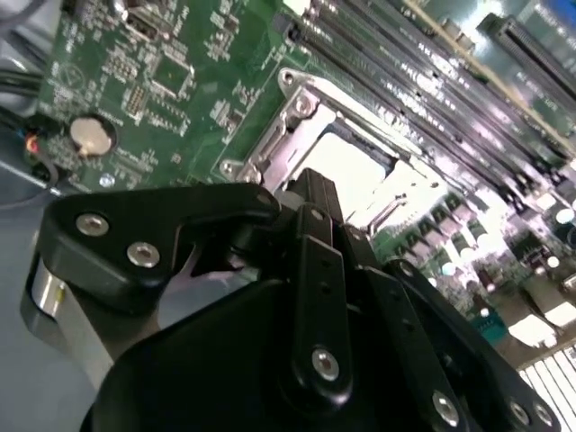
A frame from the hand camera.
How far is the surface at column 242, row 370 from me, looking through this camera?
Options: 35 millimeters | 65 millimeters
65 millimeters

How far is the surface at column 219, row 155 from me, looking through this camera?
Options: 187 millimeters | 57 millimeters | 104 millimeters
187 millimeters

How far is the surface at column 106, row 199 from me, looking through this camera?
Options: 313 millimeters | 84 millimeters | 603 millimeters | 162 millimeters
84 millimeters

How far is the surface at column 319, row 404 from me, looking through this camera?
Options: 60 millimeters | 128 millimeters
60 millimeters

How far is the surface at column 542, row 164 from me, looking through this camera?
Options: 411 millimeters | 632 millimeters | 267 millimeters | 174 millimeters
174 millimeters

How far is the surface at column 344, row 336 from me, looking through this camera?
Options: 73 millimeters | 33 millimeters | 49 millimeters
73 millimeters

